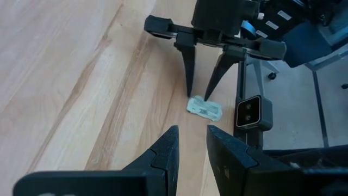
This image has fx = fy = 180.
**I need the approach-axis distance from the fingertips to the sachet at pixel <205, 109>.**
That'd be 14.8 centimetres.

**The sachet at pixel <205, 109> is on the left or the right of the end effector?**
For the sachet at pixel <205, 109>, it's right.

